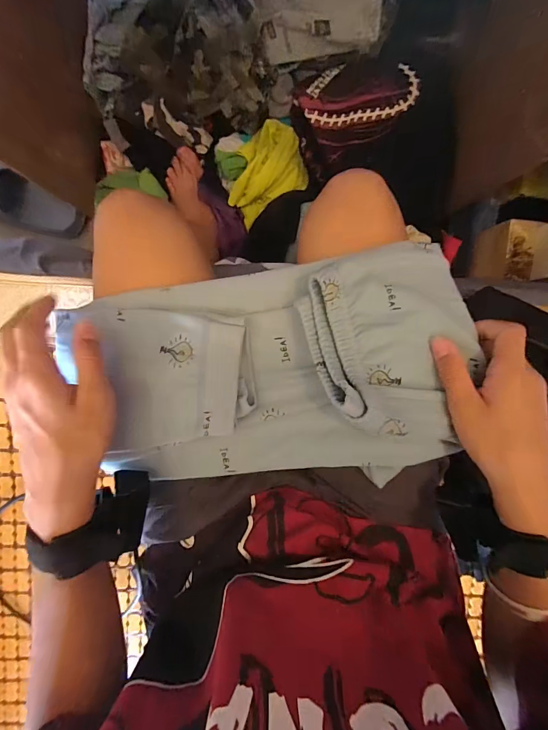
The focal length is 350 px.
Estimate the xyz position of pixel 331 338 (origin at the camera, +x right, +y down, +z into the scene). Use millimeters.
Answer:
(51, -24, 306)

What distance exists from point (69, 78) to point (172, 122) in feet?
0.84

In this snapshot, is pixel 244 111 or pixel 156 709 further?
pixel 244 111

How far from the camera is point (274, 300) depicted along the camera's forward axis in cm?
33.5

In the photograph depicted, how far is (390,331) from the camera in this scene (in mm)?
311

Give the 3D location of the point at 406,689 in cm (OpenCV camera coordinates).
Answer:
(9.3, 22.8, 24.4)

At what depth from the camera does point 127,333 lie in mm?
320

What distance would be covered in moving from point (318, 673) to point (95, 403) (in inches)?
10.14

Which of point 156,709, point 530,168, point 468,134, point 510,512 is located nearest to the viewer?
point 156,709

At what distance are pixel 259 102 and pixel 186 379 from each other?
2.135 ft

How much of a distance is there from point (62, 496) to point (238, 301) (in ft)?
0.69

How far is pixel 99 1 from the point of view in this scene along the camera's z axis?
705mm

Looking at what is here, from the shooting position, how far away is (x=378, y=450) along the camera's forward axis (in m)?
0.31

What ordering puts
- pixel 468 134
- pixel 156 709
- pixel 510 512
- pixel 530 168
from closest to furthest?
pixel 156 709 → pixel 510 512 → pixel 530 168 → pixel 468 134

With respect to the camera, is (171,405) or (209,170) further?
(209,170)

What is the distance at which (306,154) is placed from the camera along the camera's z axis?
0.79 meters

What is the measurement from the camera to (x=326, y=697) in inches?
9.32

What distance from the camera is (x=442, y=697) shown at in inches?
9.14

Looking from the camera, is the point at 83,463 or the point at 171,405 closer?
the point at 83,463

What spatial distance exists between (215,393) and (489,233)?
2.162 ft

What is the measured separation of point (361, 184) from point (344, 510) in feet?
1.06

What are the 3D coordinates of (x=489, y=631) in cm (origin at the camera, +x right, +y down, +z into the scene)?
(20.3, 25.2, 32.9)

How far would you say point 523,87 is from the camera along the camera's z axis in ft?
2.12
